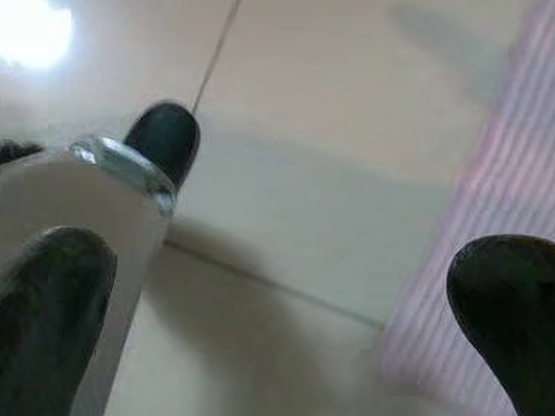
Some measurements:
(1) The pink striped mat @ (551, 163) — depth in millimetres? Roughly is fine. Digits only.
Solution: 607
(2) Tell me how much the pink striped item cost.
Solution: I can't tell its price from a photo.
(3) Distance from the spot at (503, 135) to the spot at (310, 270) in millimetres? Roughly is fine. Digits only.
Solution: 234
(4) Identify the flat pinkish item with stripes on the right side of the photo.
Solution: A mat or cloth
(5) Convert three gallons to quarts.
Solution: 12 quarts
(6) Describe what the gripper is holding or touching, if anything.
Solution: It seems to be holding a pale grey object with a shiny, clear-looking rim, though I can't tell exactly what it is.
(7) How much distance separates the camera from the spot at (223, 15) in millimetres? Roughly is fine. Digits only.
Solution: 563
